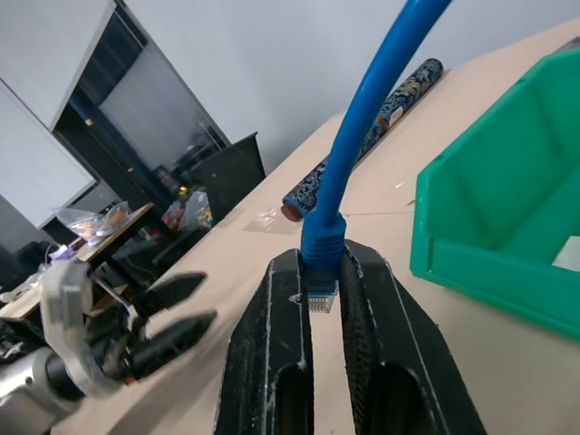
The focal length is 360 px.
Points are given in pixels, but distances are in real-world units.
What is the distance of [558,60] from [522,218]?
111 mm

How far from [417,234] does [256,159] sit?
0.88 m

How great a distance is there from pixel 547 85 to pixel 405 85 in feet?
1.11

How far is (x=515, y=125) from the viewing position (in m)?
0.23

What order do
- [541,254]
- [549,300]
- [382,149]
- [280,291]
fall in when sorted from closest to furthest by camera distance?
[280,291] < [549,300] < [541,254] < [382,149]

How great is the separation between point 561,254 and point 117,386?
0.32 meters

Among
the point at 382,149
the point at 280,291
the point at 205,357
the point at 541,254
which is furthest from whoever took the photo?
the point at 382,149

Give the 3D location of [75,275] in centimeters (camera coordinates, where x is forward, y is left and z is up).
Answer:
(26.9, 15.8, -4.3)

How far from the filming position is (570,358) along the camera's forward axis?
157 millimetres

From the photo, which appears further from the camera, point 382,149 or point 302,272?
point 382,149

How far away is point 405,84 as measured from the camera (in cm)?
55.6

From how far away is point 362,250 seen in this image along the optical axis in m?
0.09

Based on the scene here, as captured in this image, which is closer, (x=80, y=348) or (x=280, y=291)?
(x=280, y=291)

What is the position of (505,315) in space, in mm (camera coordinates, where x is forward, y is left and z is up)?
(192, -120, -53)

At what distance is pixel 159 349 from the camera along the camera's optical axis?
0.916 feet

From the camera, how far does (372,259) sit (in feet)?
0.27

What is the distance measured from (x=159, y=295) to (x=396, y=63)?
33.0cm

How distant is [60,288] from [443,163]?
10.72 inches

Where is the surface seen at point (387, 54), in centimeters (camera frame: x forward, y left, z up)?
(6.4, -1.9, 3.0)

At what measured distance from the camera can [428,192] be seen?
20.6cm

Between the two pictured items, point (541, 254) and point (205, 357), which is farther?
point (205, 357)

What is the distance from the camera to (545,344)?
0.549 feet

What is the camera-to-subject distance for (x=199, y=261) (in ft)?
2.01
